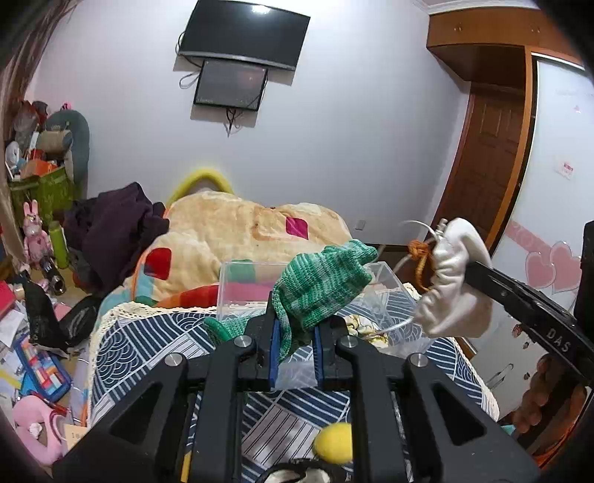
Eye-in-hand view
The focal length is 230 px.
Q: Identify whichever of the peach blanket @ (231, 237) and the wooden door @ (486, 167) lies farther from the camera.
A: Of the peach blanket @ (231, 237) and the wooden door @ (486, 167), the camera is farther from the wooden door.
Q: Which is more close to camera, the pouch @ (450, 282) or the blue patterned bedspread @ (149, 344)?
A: Of the pouch @ (450, 282) and the blue patterned bedspread @ (149, 344), the one in front from the camera's view is the pouch.
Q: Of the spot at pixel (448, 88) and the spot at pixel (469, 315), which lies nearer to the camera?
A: Between the spot at pixel (448, 88) and the spot at pixel (469, 315), the one closer to the camera is the spot at pixel (469, 315).
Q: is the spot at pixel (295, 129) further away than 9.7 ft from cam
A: No
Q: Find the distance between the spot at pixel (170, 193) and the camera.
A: The camera is separated from the spot at pixel (170, 193) by 4.3 ft.
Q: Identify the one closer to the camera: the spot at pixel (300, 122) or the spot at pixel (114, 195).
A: Between the spot at pixel (300, 122) and the spot at pixel (114, 195), the lens is nearest to the spot at pixel (114, 195).
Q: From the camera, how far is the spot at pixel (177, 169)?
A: The distance between the lens and the spot at pixel (177, 169) is 4.1 ft.
